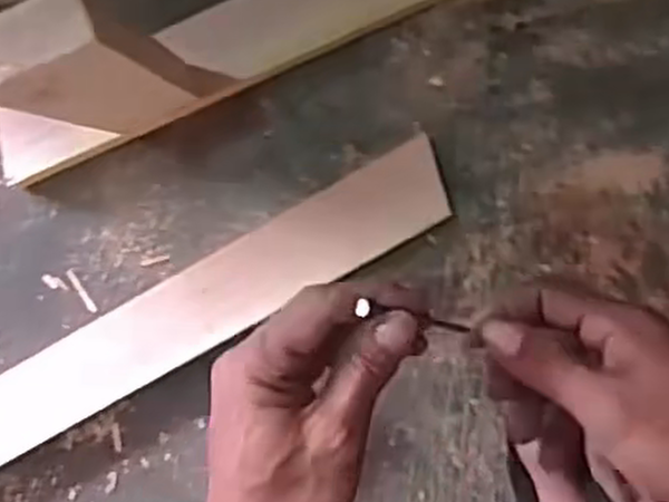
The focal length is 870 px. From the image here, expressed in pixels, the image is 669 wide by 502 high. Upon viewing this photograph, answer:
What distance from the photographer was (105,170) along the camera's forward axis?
0.595 m

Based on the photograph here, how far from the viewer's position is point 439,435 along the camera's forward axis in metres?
0.590

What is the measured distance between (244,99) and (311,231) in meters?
0.107

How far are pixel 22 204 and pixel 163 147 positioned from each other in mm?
109

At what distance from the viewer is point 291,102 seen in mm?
591

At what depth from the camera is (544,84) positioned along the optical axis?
57.8 centimetres

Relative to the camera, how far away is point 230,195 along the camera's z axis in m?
0.600

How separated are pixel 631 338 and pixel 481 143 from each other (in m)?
0.215

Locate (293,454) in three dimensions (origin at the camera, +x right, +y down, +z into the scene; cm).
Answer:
(-1.8, 8.3, 36.2)

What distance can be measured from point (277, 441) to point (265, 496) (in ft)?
0.074

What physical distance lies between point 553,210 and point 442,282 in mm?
84

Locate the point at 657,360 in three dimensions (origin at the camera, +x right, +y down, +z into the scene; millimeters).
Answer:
(133, 45, 391)

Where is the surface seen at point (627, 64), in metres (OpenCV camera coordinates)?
(0.181, -0.119, 0.572)

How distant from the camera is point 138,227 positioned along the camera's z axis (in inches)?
23.46

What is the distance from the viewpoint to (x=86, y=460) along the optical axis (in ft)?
1.955

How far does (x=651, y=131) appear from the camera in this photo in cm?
57.6

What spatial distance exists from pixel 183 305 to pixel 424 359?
161mm

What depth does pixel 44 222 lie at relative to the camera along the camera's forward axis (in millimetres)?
593
